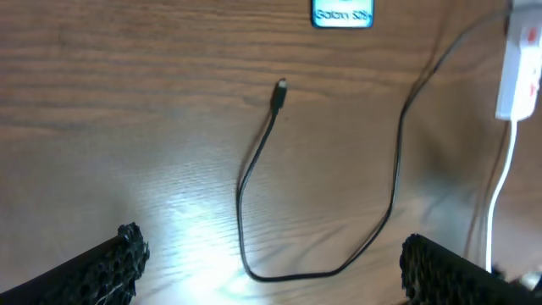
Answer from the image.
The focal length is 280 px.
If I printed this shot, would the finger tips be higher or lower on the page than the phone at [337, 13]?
lower

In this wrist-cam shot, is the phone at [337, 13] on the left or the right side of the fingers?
right

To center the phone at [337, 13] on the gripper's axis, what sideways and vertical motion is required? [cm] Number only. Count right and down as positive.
(6.8, -7.7)

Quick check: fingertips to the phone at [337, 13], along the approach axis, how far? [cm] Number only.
25.2

